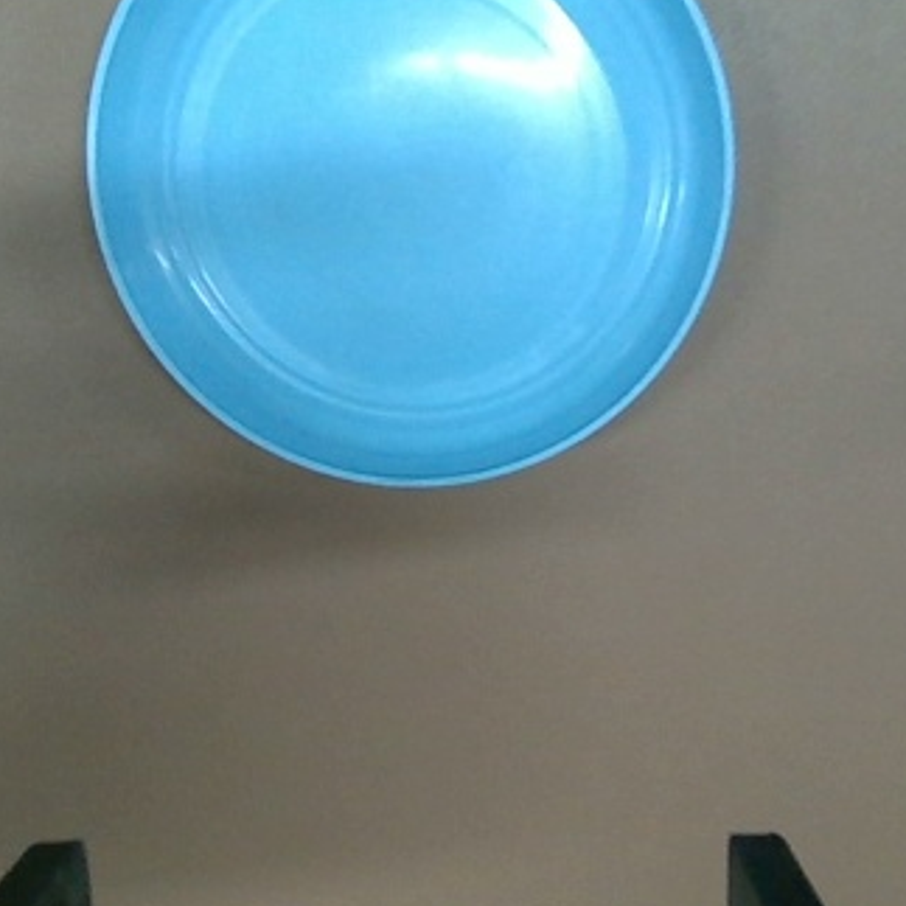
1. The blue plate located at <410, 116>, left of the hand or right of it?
left
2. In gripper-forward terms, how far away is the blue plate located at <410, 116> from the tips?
~8.0 in
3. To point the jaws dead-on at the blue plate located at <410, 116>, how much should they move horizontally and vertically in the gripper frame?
left: 0.4 in, up: 5.8 in
